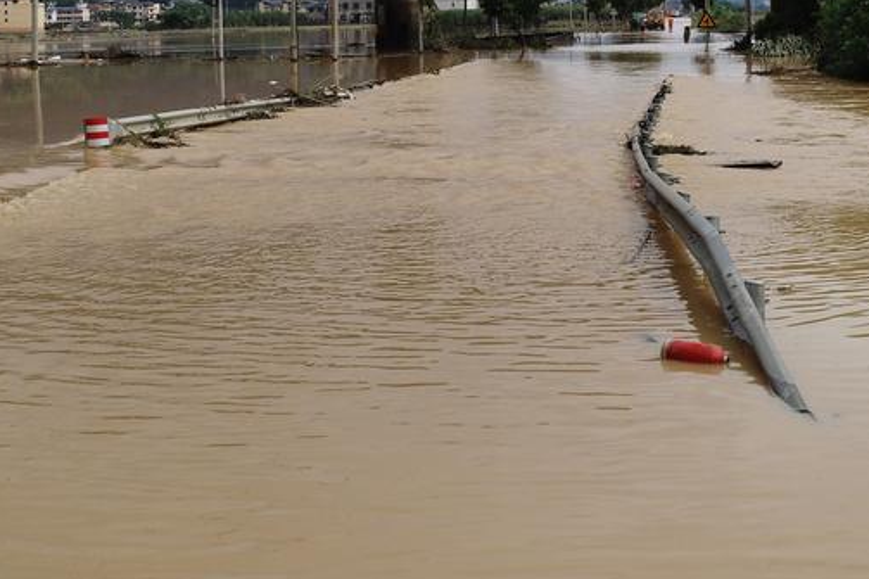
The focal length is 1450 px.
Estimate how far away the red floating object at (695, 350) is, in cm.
765.2
